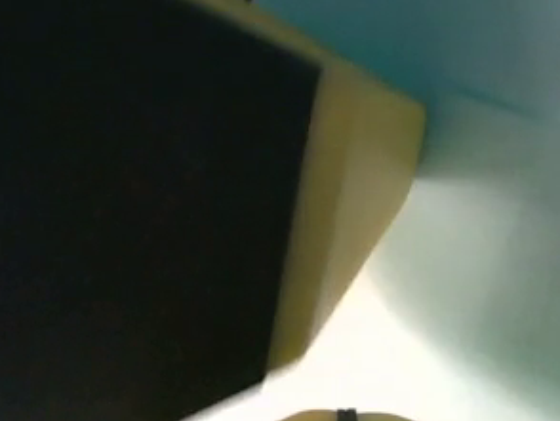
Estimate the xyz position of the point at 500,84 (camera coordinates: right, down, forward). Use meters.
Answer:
(0.030, -0.017, 0.100)

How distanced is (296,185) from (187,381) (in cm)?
2.3

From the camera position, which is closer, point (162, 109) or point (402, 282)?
point (162, 109)

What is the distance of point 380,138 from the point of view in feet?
0.271

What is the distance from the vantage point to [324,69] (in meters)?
0.068

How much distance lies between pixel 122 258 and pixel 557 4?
0.210 feet

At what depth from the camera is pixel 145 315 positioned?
7.1cm

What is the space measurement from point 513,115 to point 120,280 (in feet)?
0.194

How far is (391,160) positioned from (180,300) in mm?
34

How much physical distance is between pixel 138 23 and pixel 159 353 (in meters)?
0.032

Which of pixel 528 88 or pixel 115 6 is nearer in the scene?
pixel 115 6

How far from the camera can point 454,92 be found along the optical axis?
0.340 feet

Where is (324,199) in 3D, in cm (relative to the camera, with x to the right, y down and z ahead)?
(0.5, -0.1, 7.5)

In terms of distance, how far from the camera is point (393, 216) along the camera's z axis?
0.336 ft

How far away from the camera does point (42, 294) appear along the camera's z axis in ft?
0.212

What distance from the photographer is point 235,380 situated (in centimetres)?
8.1

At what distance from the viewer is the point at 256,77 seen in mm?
65

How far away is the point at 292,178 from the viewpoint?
0.235 ft

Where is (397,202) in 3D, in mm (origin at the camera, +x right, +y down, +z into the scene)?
(16, -1, 103)

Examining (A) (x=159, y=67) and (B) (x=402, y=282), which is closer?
(A) (x=159, y=67)

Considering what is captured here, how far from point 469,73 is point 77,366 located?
6.4 cm
